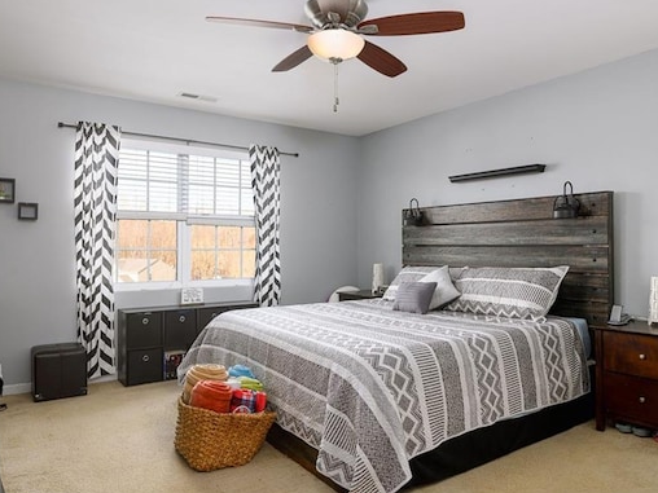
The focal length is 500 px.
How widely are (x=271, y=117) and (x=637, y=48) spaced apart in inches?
131

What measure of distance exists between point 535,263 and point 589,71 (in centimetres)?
155

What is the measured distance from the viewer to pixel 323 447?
2.45 metres

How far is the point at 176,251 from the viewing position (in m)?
5.03

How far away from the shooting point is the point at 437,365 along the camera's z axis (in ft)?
8.52

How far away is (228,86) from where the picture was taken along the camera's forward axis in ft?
14.0

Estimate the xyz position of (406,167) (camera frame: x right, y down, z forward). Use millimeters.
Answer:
(853, -874, 5504)

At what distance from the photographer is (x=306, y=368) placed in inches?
108

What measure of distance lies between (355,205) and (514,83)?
251 cm

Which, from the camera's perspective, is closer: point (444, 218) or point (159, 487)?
point (159, 487)

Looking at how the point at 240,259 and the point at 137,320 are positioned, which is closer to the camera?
the point at 137,320

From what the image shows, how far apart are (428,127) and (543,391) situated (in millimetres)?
3079

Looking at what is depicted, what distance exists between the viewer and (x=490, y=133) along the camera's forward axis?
15.1 ft

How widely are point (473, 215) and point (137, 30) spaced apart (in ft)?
10.2

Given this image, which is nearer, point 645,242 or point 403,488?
point 403,488

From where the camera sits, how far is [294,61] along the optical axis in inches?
119

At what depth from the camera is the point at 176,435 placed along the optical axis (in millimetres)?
2930

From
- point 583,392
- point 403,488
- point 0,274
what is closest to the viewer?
point 403,488

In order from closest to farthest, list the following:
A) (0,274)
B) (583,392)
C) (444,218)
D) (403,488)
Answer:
1. (403,488)
2. (583,392)
3. (0,274)
4. (444,218)

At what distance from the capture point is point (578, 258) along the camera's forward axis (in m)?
3.81

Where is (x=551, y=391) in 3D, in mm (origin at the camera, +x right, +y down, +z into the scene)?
(1394, 910, 3103)

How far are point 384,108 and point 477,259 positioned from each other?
68.8 inches

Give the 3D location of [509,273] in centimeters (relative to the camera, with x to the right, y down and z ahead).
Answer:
(140, 21, 382)
